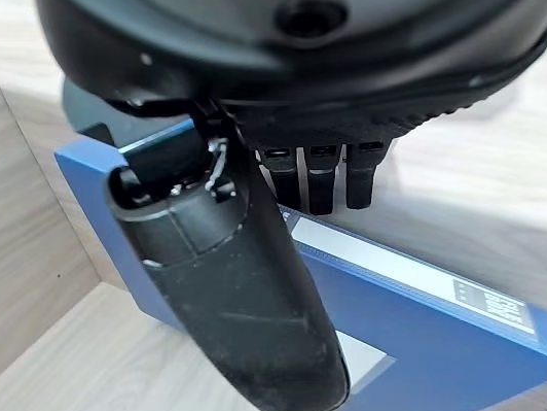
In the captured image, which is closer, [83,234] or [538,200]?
[538,200]

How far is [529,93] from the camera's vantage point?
128 mm

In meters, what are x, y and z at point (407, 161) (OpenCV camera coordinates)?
(0.070, -0.023, 0.163)

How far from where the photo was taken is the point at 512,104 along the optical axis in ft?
0.434

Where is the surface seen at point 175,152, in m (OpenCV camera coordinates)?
(-0.018, -0.009, 0.059)

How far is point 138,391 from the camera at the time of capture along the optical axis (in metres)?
0.321

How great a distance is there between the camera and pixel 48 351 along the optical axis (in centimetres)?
35.5

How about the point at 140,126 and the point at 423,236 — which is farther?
the point at 423,236

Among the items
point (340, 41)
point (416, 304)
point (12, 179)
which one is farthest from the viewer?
point (12, 179)

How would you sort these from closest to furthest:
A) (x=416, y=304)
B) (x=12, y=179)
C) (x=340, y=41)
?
1. (x=340, y=41)
2. (x=416, y=304)
3. (x=12, y=179)

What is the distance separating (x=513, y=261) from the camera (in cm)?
17.0

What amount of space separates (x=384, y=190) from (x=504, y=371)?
0.111 meters

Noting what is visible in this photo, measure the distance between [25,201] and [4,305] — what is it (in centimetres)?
11.0

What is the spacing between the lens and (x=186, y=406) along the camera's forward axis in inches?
12.05

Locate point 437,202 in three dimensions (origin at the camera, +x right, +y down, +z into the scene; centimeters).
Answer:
(9.0, -0.2, 16.8)

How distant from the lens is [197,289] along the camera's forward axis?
0.198ft

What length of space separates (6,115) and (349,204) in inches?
11.80

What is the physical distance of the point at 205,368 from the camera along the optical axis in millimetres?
336

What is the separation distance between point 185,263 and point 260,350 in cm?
2.9

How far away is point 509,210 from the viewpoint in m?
0.156

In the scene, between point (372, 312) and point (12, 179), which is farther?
point (12, 179)

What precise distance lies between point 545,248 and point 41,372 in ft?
1.530

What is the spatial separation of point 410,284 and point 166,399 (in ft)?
0.963
